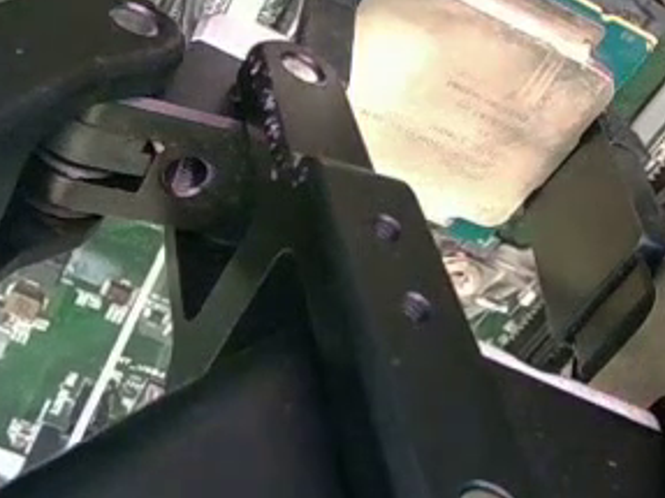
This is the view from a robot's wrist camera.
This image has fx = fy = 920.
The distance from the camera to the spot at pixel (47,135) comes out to ninety-one millimetres.
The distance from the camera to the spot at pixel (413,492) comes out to sixty-four millimetres.
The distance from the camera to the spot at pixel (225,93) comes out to one hundred ten millimetres.
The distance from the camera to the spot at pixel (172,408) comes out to seventy-one millimetres.
